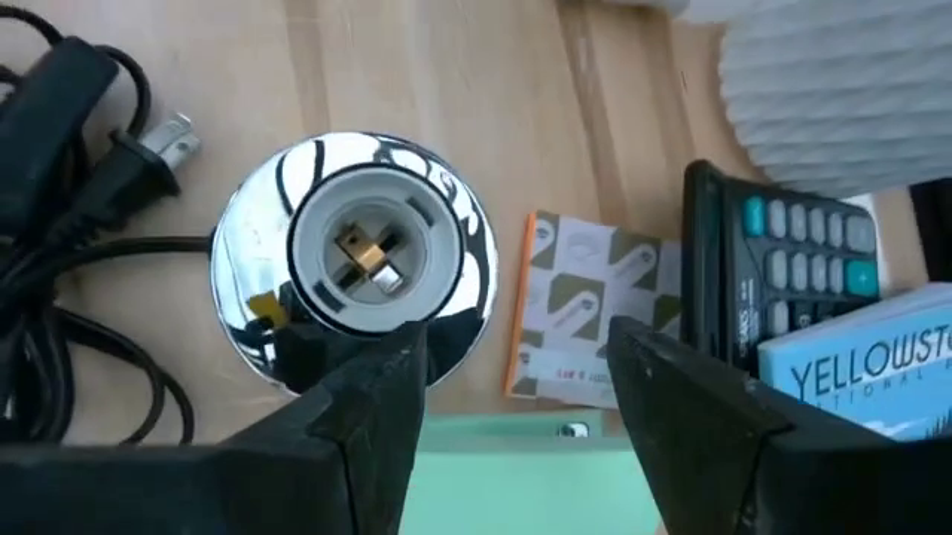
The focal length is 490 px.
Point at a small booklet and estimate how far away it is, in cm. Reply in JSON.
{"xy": [573, 321], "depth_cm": 19.7}
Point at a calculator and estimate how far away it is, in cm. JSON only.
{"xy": [798, 260], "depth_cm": 20.6}
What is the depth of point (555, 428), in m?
0.189
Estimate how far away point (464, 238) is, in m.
0.174
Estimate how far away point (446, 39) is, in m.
0.198
